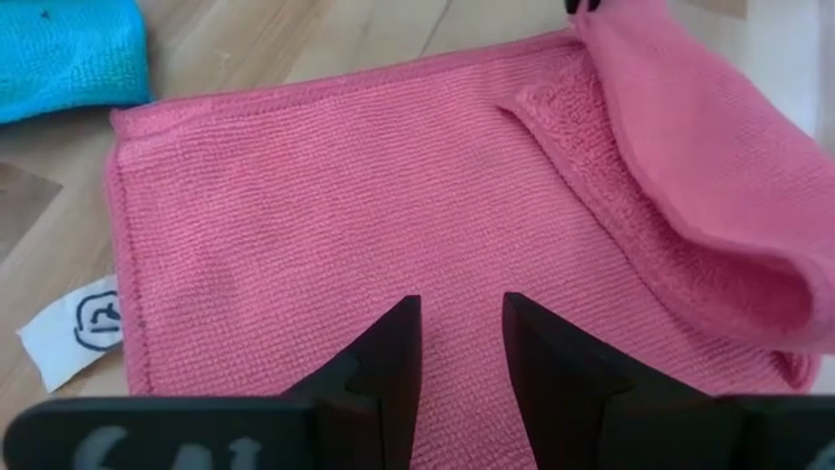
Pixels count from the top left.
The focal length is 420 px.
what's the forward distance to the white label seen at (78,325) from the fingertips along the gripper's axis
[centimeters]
0.7 cm
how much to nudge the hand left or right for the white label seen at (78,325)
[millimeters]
Left 108 mm
